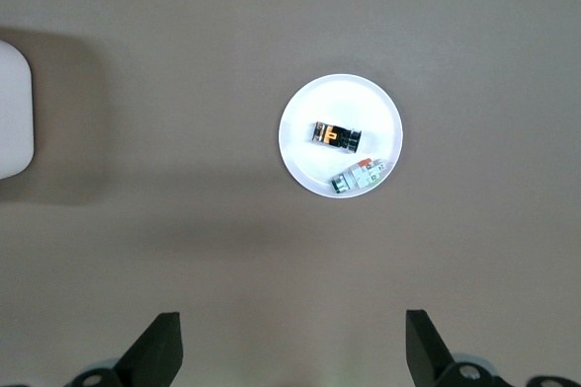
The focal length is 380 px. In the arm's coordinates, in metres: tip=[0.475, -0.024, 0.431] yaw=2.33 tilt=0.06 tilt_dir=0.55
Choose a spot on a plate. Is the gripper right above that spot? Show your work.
Plate: pixel (346, 101)
Going straight down, the gripper lands at: (311, 170)
Error right in the picture ≈ 0.052 m
Error up in the picture ≈ 0.105 m
Picture right, in the arm's axes = (cos(yaw), sin(yaw)) = (cos(2.33), sin(2.33)) = (-0.688, 0.725)
Picture up, in the arm's axes = (-sin(yaw), cos(yaw)) = (-0.725, -0.688)
Move = error right × picture right + error up × picture up = 0.052 × (-0.688, 0.725) + 0.105 × (-0.725, -0.688) = (-0.112, -0.035) m
Target = tip + move = (0.475, -0.024) + (-0.112, -0.035) = (0.363, -0.059) m
Distance to move = √((-0.112)² + (-0.035)²) = 0.117 m
Lined up (within 0.02 m)? 0.117 ≥ 0.02, so no
